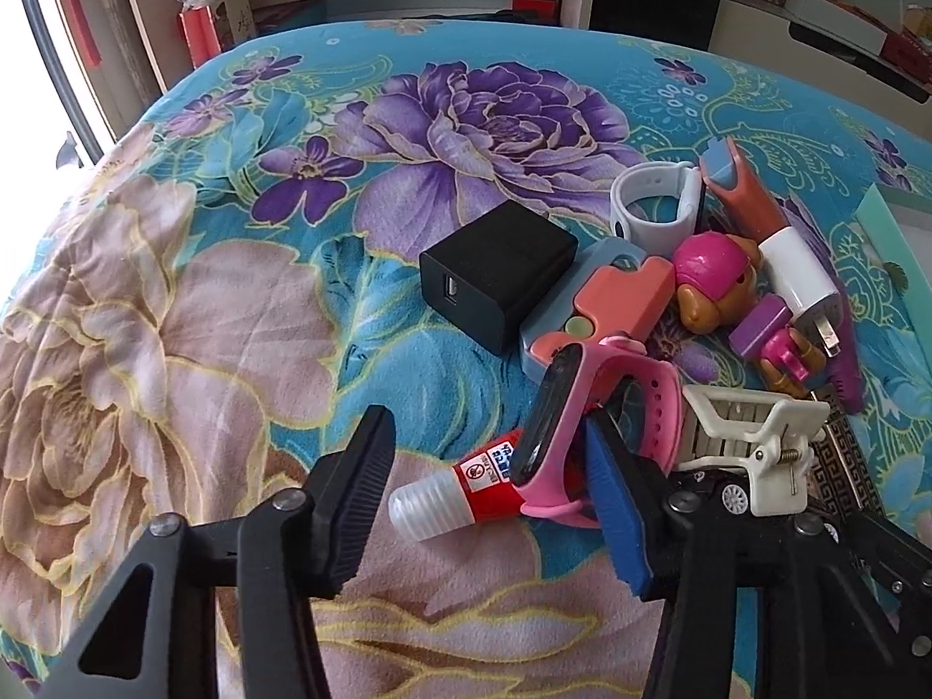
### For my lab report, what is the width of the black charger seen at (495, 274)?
4.3 centimetres

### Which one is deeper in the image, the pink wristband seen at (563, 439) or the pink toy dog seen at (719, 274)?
the pink toy dog

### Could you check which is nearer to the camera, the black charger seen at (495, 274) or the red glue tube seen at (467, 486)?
the red glue tube

